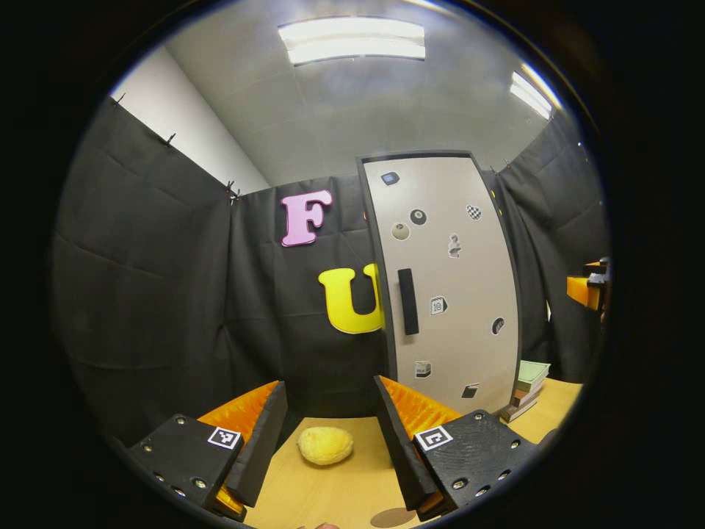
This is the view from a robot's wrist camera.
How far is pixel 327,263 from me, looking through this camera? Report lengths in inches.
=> 39.6 inches
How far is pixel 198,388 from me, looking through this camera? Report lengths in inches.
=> 26.9 inches
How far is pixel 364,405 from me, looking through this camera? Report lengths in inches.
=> 32.9 inches
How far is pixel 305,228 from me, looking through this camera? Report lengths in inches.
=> 42.9 inches
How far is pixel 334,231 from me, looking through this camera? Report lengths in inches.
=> 41.6 inches
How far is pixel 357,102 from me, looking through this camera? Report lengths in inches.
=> 71.9 inches
